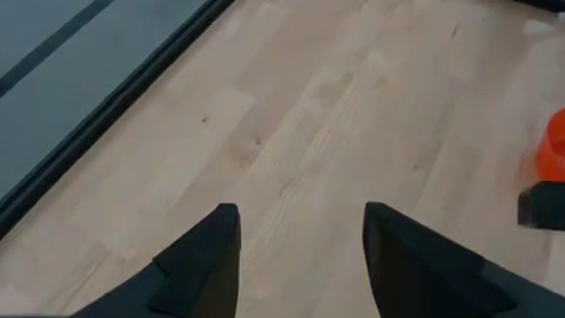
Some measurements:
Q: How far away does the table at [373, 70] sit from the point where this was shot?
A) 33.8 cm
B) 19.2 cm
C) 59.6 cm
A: C
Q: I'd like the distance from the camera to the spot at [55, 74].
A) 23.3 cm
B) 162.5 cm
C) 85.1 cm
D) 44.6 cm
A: B
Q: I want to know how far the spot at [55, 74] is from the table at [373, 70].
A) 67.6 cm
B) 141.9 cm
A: B
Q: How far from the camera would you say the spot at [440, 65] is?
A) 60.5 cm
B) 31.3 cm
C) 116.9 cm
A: A
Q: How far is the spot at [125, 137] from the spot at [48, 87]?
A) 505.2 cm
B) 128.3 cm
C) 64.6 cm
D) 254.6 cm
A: B
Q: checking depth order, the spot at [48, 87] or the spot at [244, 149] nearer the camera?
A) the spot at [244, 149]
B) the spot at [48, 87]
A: A
